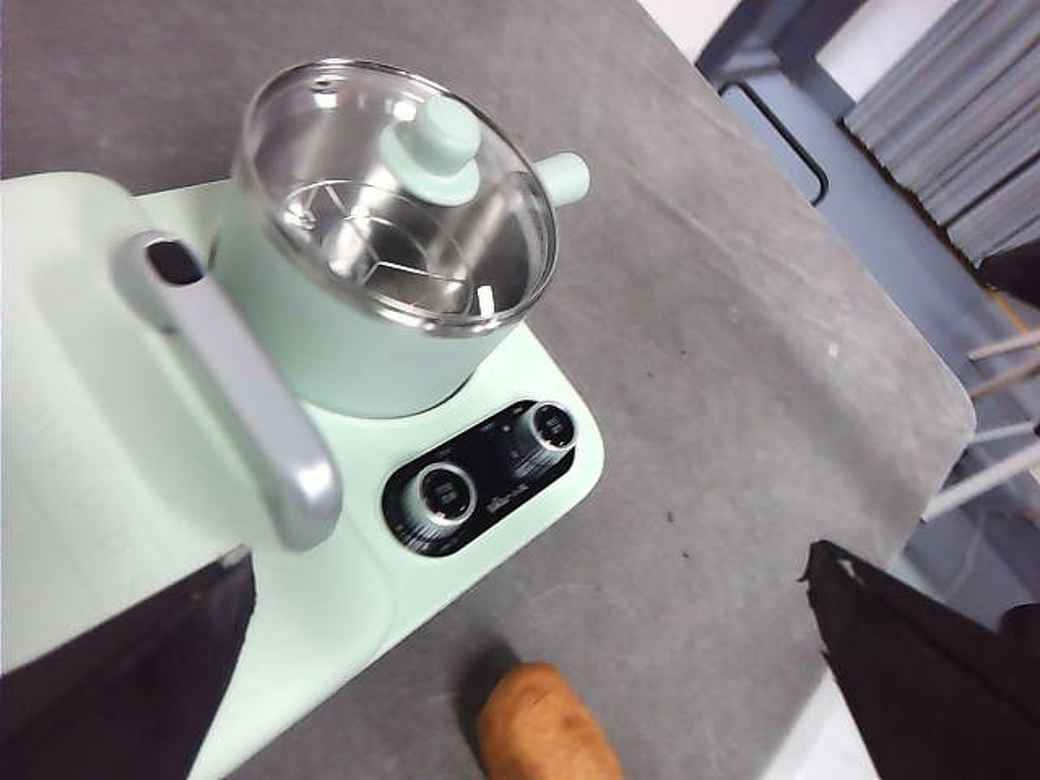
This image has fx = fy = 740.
(1) If both were moved onto an empty tray, which would take up less of its surface, the lid or the knob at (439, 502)?
Solution: the knob
(2) Scanning this photo from bottom to top, which of the orange-brown potato or the knob do you reach last?
Solution: the knob
(3) A snug case is made for the knob and another for the lid. Which case should the gripper reach for to store the lid, the bigger box or the smaller box?
Solution: the bigger box
